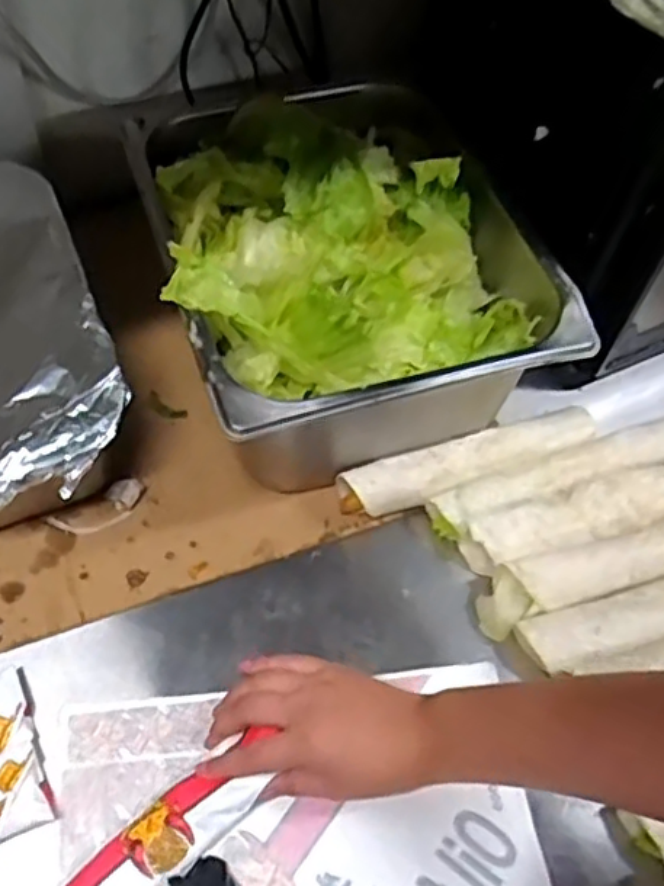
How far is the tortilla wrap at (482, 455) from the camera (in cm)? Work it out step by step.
Endpoints: (342, 499), (596, 426)
True size ≈ 20.6 cm
Apparent size = √((596 - 342)² + (499 - 426)²) = 264 px
Focal length ≈ 830 px
Depth = focal length × true size / apparent size = 830 × 20.6 / 264 = 64.8 cm
